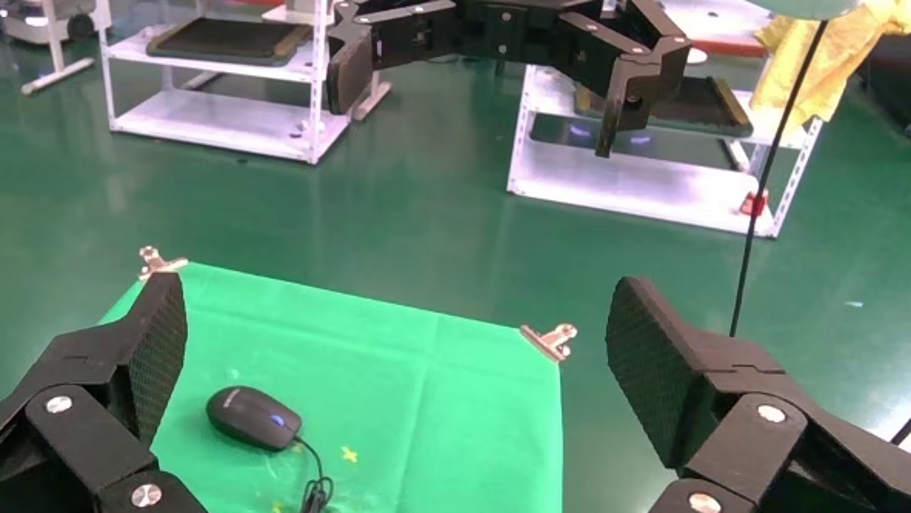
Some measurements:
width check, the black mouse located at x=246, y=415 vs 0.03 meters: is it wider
yep
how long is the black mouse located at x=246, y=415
0.096 meters
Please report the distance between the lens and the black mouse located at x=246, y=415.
0.698 meters
